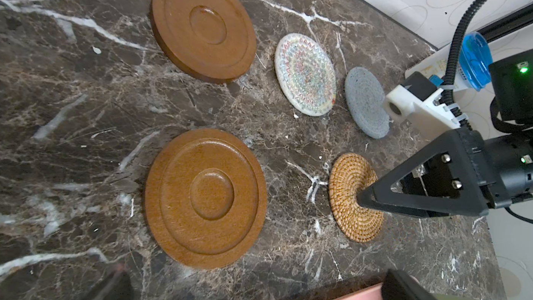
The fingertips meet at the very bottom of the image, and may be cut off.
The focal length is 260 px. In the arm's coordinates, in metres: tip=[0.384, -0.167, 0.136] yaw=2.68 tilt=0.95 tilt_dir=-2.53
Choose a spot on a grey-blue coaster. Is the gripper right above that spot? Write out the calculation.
Grey-blue coaster: pixel (363, 89)
Spot straight below the gripper: (163, 261)
Gap right in the image ≈ 0.271 m
Gap up in the image ≈ 0.214 m
Image right, in the arm's axes = (cos(yaw), sin(yaw)) = (cos(2.68), sin(2.68)) = (-0.895, 0.445)
Image up, in the arm's axes = (-sin(yaw), cos(yaw)) = (-0.445, -0.895)
Move = gap right · image right + gap up · image up = 0.271 · (-0.895, 0.445) + 0.214 · (-0.445, -0.895) = (-0.338, -0.071) m
New position = tip + move = (0.384, -0.167) + (-0.338, -0.071) = (0.046, -0.238) m
Length of the move = √((-0.338)² + (-0.071)²) = 0.345 m
Lined up (within 0.02 m)? 0.345 ≥ 0.02, so no
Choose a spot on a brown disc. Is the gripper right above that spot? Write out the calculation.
Brown disc: pixel (204, 34)
Spot straight below the gripper: (163, 261)
Gap right in the image ≈ 0.014 m
Gap up in the image ≈ 0.195 m
Image right, in the arm's axes = (cos(yaw), sin(yaw)) = (cos(2.68), sin(2.68)) = (-0.895, 0.445)
Image up, in the arm's axes = (-sin(yaw), cos(yaw)) = (-0.445, -0.895)
Move = gap right · image right + gap up · image up = 0.014 · (-0.895, 0.445) + 0.195 · (-0.445, -0.895) = (-0.099, -0.168) m
New position = tip + move = (0.384, -0.167) + (-0.099, -0.168) = (0.285, -0.335) m
Length of the move = √((-0.099)² + (-0.168)²) = 0.195 m
Lined up (within 0.02 m)? 0.195 ≥ 0.02, so no
